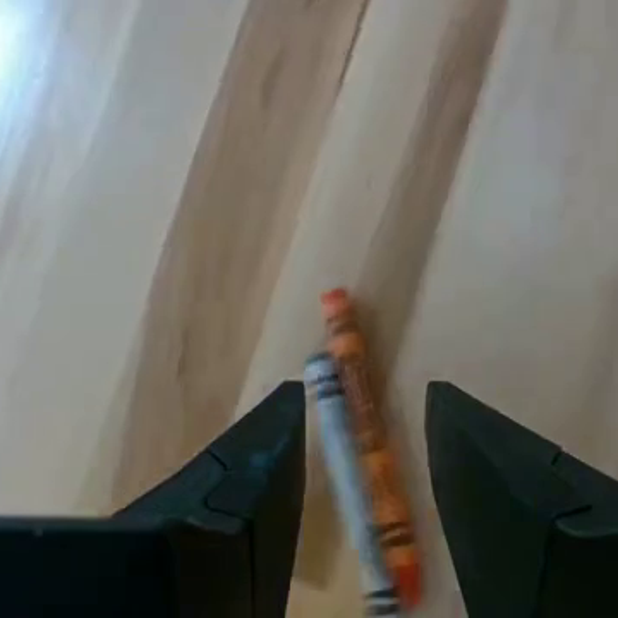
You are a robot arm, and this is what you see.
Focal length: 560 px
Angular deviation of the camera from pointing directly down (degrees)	17
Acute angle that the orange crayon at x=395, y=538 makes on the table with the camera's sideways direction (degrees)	76
